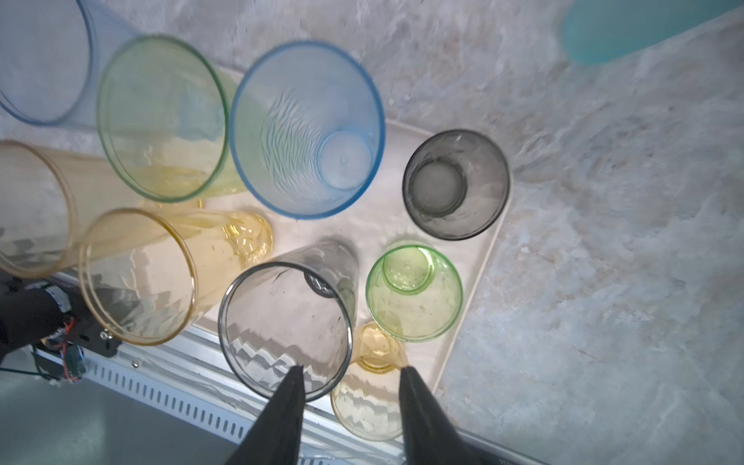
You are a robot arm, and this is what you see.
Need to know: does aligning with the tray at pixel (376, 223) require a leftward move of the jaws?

no

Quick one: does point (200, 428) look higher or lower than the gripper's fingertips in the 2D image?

lower

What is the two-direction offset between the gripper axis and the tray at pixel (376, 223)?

right by 1.9 centimetres / down by 2.8 centimetres

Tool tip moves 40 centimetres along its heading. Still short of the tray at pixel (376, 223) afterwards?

no

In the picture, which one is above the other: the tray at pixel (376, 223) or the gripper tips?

the tray at pixel (376, 223)

